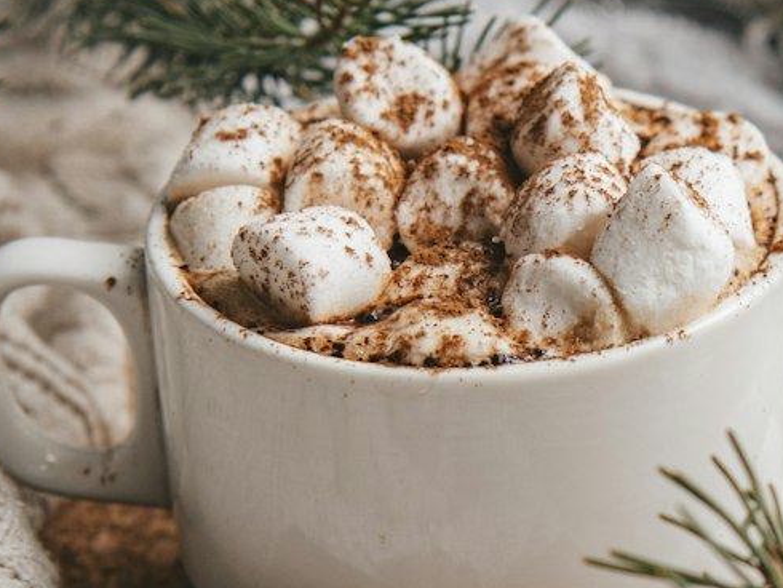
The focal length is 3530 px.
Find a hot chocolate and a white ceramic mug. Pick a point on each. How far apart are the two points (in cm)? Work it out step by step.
Hot chocolate: pixel (473, 211), depth ≈ 50.1 cm
White ceramic mug: pixel (422, 472), depth ≈ 47.2 cm
Gap in the image plane ≈ 3.7 cm
Depth gap = 50.1 − 47.2 = 2.9 cm
Distance = √(gap in the image plane² + depth gap²) = √(3.7² + 2.9²) = 4.7 cm
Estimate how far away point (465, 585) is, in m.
0.483
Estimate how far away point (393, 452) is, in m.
0.471
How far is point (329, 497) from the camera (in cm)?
47.9
